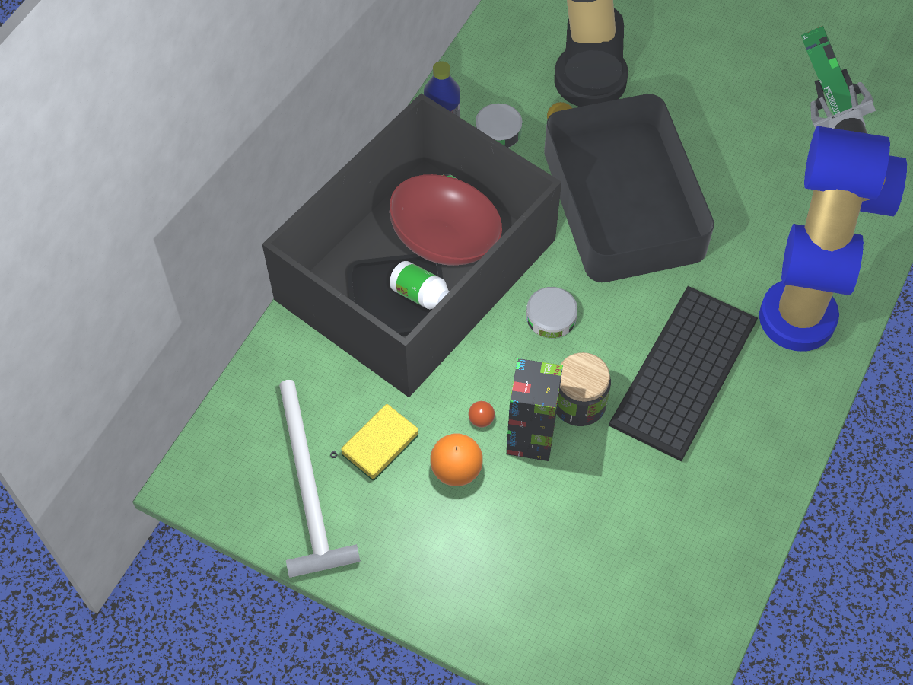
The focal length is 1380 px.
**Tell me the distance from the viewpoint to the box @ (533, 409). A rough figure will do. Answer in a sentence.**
The distance from the camera to the box @ (533, 409) is 2.1 m.

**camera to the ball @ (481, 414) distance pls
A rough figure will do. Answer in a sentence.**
Along the camera's viewing axis, the ball @ (481, 414) is 2.2 m out.

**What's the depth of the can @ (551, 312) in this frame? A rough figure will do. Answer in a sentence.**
The can @ (551, 312) has a depth from the camera of 2.3 m.

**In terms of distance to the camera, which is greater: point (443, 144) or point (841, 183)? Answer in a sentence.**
Ranking point (443, 144) and point (841, 183) by depth, the farther comes out as point (443, 144).

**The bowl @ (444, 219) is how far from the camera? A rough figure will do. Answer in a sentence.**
The photo places the bowl @ (444, 219) at a depth of 2.3 m.

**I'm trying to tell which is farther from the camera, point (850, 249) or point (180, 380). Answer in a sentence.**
Of point (850, 249) and point (180, 380), the one sitting further away is point (180, 380).

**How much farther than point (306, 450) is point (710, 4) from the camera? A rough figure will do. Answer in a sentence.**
With point (306, 450) set to zero depth, point (710, 4) sits at 0.5 m.

